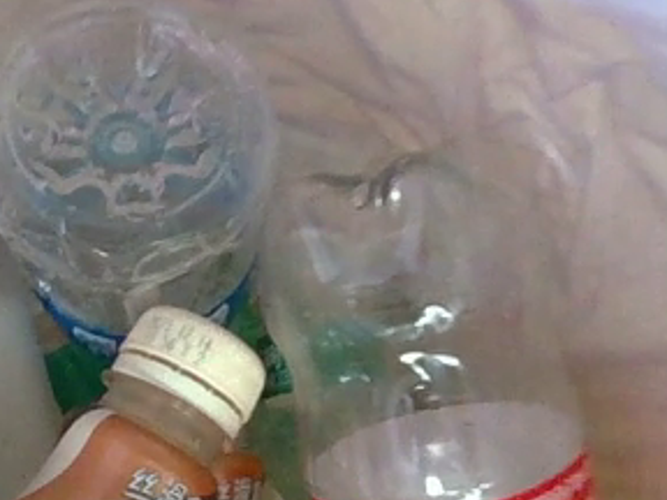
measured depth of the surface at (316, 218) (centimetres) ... 19.5
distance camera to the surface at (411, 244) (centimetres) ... 18.9
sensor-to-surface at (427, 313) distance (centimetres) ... 18.9
